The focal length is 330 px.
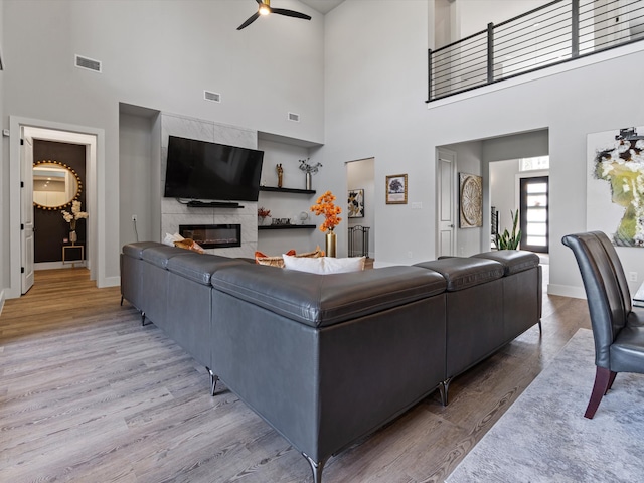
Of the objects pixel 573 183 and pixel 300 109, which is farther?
pixel 300 109

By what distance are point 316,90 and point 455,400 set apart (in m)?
7.37

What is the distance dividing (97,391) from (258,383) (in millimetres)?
1184

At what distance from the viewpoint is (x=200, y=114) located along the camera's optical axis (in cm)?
589

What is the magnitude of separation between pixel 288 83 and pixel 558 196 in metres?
5.49

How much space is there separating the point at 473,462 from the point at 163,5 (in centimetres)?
697

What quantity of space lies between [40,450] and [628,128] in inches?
232

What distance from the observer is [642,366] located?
4.84ft

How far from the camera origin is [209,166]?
596 cm

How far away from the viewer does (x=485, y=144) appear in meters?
7.21

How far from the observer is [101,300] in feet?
13.6

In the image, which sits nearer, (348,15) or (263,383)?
(263,383)

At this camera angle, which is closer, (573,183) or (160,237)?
(573,183)

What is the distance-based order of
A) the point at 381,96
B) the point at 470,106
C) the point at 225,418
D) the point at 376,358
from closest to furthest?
1. the point at 376,358
2. the point at 225,418
3. the point at 470,106
4. the point at 381,96

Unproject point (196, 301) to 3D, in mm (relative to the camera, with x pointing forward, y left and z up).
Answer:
(2012, 757, -362)

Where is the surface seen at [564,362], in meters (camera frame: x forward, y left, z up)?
(2.33, -1.70, -0.85)

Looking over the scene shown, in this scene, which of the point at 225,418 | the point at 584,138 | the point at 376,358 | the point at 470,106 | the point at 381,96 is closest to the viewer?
the point at 376,358

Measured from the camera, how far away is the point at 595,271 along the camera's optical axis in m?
1.57

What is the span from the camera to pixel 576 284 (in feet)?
14.5

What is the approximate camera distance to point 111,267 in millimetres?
5098

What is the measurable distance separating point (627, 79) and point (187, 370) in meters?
5.62

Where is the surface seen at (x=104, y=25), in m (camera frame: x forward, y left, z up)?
(4.90, 3.21, 3.18)

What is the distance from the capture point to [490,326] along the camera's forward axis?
212 cm
